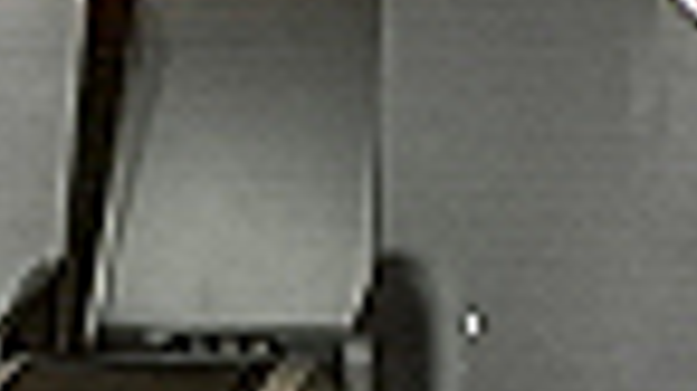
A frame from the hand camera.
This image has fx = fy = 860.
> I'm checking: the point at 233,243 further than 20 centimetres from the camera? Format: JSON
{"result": true}
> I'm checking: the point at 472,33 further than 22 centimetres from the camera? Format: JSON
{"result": true}
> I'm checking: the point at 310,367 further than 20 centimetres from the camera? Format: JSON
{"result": true}
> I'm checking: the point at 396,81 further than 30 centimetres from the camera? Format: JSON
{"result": true}
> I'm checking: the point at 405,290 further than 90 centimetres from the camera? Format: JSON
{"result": false}
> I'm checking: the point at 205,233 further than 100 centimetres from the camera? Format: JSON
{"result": false}
